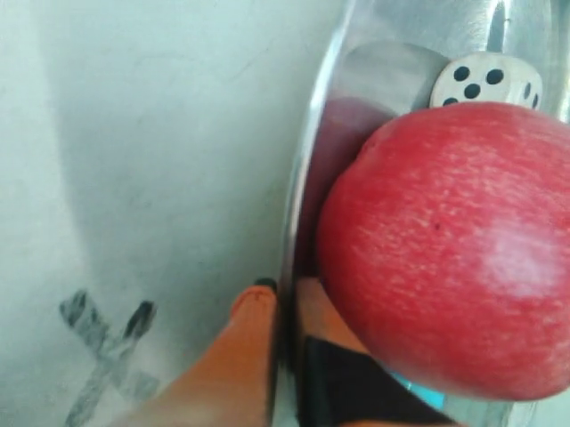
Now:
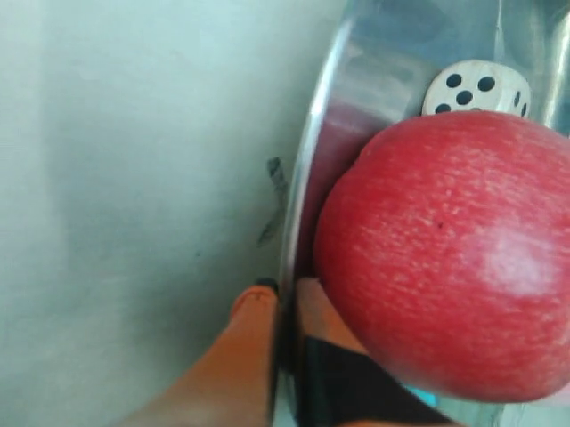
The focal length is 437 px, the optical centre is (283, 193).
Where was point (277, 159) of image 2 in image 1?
[77, 296]
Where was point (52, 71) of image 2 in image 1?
out of view
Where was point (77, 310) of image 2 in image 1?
out of view
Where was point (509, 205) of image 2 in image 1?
moved
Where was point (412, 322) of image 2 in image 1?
moved
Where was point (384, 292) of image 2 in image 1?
moved
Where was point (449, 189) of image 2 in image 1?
moved
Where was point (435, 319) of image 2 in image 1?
moved
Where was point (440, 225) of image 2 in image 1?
moved
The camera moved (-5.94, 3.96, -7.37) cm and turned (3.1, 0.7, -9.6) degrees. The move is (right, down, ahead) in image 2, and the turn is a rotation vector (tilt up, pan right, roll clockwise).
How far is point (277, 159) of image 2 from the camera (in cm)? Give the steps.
Same point in image 1: (77, 296)
Lens distortion: small
Corrected for the turn = (77, 296) rotated by (-3.1, -0.7, 9.6) degrees = (51, 285)
Shift in x = 51 - 277 = -226 px
Pixels from centre = 51 - 283 = -232 px
Depth = (focal length * move right - pixels from centre * move ahead) / shift = (437 * (-5.94) - (-232) * (-7.37)) / (-226) = (-2595.78 - 1709.84) / (-226) = -4305.62 / (-226) = 19.1 cm
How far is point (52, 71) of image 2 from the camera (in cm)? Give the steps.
Same point in image 1: out of view, so can't triangulate
Estimated depth ~ 12.3 cm
